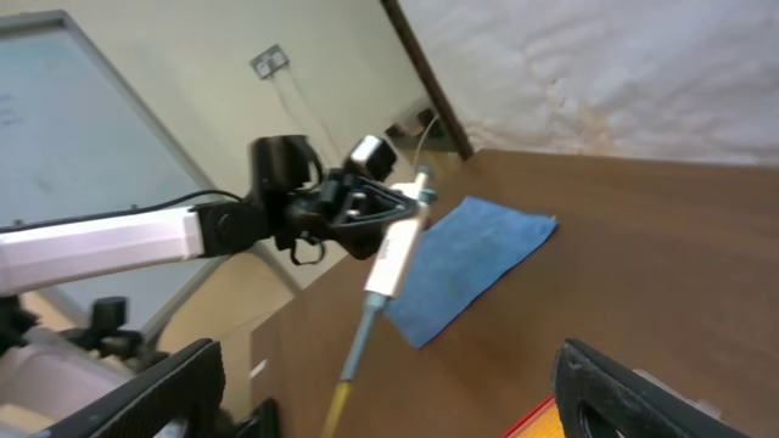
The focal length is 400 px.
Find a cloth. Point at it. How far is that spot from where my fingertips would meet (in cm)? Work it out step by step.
Where the fingertips would meet: at (388, 344), depth ≈ 9.9 cm
Cloth: at (482, 239), depth ≈ 73.8 cm
Forward = object depth - fingertip depth = 73.8 - 9.9 = 63.9 cm
Right of the fingertips ≈ 17.7 cm
Down from the fingertips ≈ 0.2 cm
Straight-line distance = √(forward² + right² + down²) = √(63.9² + 17.7² + 0.2²) = 66.3 cm
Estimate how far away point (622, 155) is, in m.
0.691
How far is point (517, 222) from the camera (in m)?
0.714
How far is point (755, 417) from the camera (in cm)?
31.2
